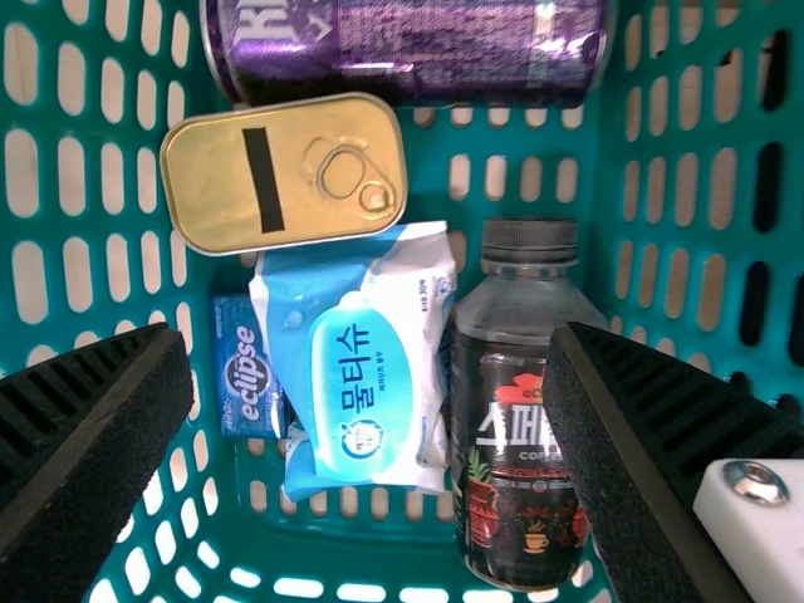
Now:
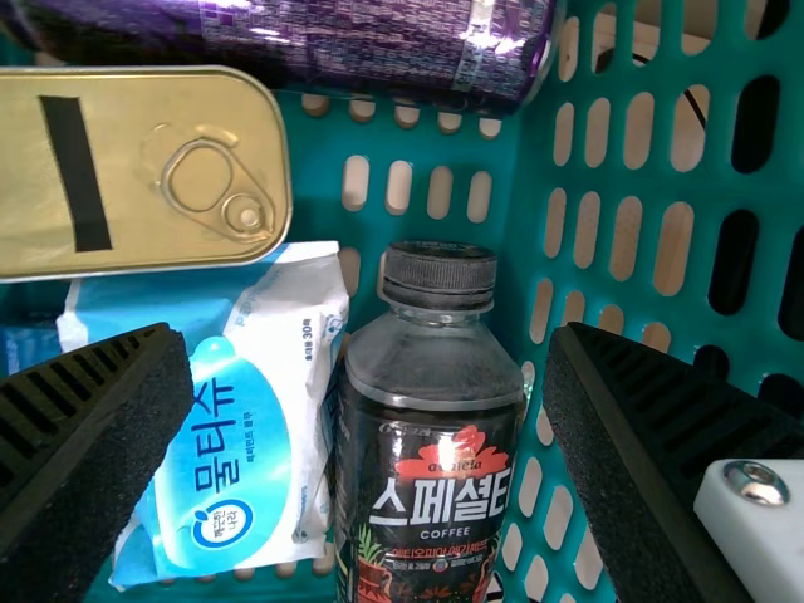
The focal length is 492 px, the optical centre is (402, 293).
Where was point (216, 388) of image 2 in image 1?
[356, 332]
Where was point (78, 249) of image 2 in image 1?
[263, 231]
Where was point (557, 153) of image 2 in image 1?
[628, 131]
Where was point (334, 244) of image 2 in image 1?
[443, 223]
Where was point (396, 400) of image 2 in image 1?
[494, 336]
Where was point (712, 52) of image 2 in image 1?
[740, 19]
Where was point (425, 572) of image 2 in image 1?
[526, 491]
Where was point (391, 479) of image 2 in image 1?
[492, 403]
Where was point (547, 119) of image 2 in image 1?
[620, 105]
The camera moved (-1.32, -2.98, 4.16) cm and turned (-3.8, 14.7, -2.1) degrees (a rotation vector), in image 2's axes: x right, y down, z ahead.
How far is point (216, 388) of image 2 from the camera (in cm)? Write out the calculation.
Same point in image 1: (356, 332)
Lens distortion: small
With the camera's turn undone = (356, 332) rotated by (3.8, -14.7, 2.1) degrees = (222, 296)
Parallax in y = 296 - 388 = -92 px
Pixels from centre = 296 - 293 = 3 px
Depth = (focal length * move down - pixels from centre * move ahead) / parallax = (492 * (-2.98) - 3 * 4.16) / (-92) = (-1466.16 - 12.48) / (-92) = -1478.64 / (-92) = 16.1 cm
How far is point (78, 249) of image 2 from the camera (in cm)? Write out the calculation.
Same point in image 1: (263, 231)
Lens distortion: small
With the camera's turn undone = (263, 231) rotated by (3.8, -14.7, 2.1) degrees = (113, 180)
Parallax in y = 180 - 249 = -69 px
Pixels from centre = 180 - 293 = -113 px
Depth = (focal length * move down - pixels from centre * move ahead) / parallax = (492 * (-2.98) - (-113) * 4.16) / (-69) = (-1466.16 - (-470.08)) / (-69) = -996.08 / (-69) = 14.4 cm
